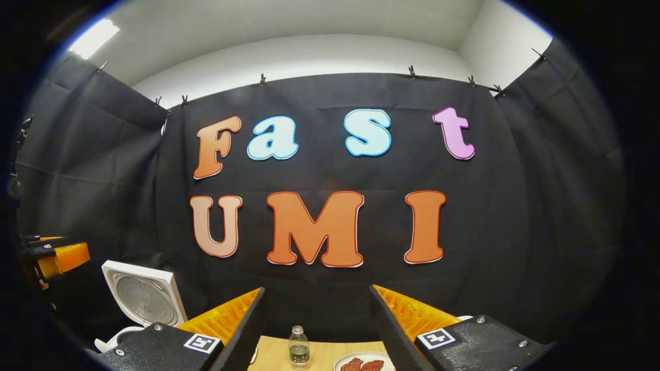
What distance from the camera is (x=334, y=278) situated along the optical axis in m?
0.717

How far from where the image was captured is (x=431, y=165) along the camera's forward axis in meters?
0.772

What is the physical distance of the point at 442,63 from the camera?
1273mm

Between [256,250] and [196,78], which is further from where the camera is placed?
[196,78]

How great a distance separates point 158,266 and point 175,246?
0.171m

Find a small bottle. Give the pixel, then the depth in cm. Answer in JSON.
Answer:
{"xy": [299, 348], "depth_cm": 41.0}

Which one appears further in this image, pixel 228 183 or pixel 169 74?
pixel 169 74

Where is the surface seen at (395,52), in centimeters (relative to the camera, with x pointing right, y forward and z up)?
(56.4, 131.8, 124.2)

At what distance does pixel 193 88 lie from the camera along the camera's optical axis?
110.2cm

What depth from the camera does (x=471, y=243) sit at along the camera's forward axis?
2.219ft

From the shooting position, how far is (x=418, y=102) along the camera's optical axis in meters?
0.846

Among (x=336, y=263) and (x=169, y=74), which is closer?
(x=336, y=263)

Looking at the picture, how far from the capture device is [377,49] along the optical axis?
1328mm

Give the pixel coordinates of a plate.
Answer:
(364, 368)

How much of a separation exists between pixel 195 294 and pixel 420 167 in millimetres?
1253

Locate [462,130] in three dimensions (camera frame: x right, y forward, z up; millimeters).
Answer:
(613, 786, 292)

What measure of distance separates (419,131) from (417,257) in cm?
58.0

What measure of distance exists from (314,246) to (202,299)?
0.686 meters

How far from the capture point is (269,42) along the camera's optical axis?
115.4 cm
